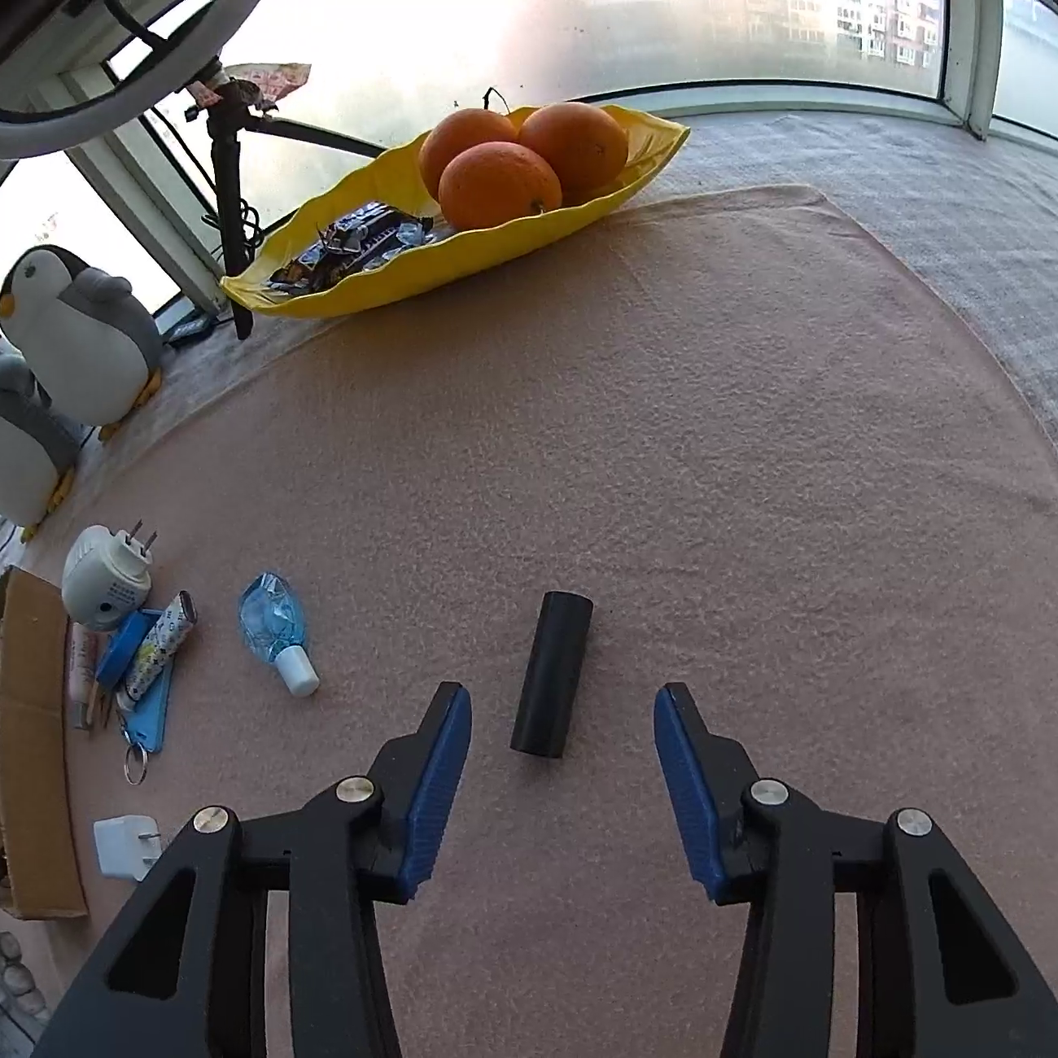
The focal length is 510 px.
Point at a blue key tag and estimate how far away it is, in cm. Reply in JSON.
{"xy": [152, 709], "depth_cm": 19.5}
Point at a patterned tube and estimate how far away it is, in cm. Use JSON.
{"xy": [160, 644], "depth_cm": 19.3}
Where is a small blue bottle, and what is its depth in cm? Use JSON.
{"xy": [274, 631], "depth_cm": 18.1}
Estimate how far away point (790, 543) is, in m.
0.163
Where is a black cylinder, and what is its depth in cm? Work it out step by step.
Position in the image: (553, 676)
Edge pixels: (535, 755), (571, 592)
Size in the image = sqrt((571 - 535)^2 + (755 - 592)^2) = 167 px
Actual size ≈ 5.2 cm
Depth = focal length * actual size / size in the image = 510 * 5.2 / 167 = 15.9 cm
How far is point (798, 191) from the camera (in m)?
0.240
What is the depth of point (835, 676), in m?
0.144
